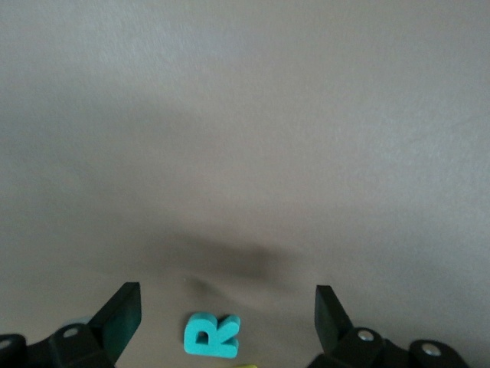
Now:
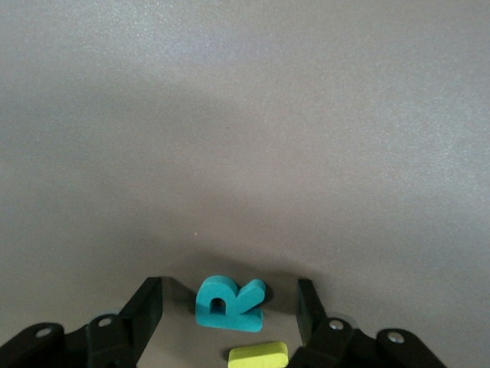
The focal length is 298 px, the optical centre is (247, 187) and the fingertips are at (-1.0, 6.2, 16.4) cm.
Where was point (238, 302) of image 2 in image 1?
[219, 334]
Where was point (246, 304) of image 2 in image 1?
[224, 336]
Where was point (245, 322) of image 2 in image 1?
[224, 350]
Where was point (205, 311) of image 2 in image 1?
[192, 341]
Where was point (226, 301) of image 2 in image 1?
[208, 333]
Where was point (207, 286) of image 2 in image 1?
[193, 321]
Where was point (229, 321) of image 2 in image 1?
[211, 349]
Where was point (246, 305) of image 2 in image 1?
[224, 336]
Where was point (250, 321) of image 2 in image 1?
[228, 349]
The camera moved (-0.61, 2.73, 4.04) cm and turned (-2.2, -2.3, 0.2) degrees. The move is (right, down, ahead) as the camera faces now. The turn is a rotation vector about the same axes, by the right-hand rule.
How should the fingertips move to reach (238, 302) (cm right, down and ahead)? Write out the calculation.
Same point in image 1: (219, 334)
Lens distortion: small
With the camera's turn undone = (219, 334) rotated by (2.2, 2.3, -0.2) degrees = (232, 320)
Disparity in y = 320 - 302 = 18 px
Pixels from centre = 320 - 187 = 133 px
Depth = (focal length × move down - pixels from centre × move ahead) / disparity = (298 × 2.73 - 133 × 4.04) / 18 = (813.54 - 537.32) / 18 = 276.22 / 18 = 15.3 cm
Right of the camera = (x - centre x) × depth / focal length = (238 - 247) × 15.3 / 298 = -0.5 cm
Down from the camera = (y - centre y) × depth / focal length = (302 - 187) × 15.3 / 298 = 5.9 cm
Offset = (right, down, depth) - fingertips = (-0.5, 5.9, 15.3) - (-1.0, 6.2, 16.4) = (0.5, -0.3, -1.1) cm
Would closing now pinch that exact spot? yes
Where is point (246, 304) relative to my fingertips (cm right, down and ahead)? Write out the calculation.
Same point in image 1: (224, 336)
Lens distortion: small
With the camera's turn undone = (224, 336) rotated by (2.2, 2.3, -0.2) degrees = (237, 322)
Disparity in y = 322 - 304 = 18 px
Pixels from centre = 322 - 187 = 135 px
Depth = (focal length × move down - pixels from centre × move ahead) / disparity = (298 × 2.73 - 135 × 4.04) / 18 = (813.54 - 545.4) / 18 = 268.14 / 18 = 14.9 cm
Right of the camera = (x - centre x) × depth / focal length = (246 - 247) × 14.9 / 298 = -0.1 cm
Down from the camera = (y - centre y) × depth / focal length = (304 - 187) × 14.9 / 298 = 5.8 cm
Offset = (right, down, depth) - fingertips = (-0.1, 5.8, 14.9) - (-1.0, 6.2, 16.4) = (0.9, -0.4, -1.5) cm
Would closing now pinch that exact spot? yes
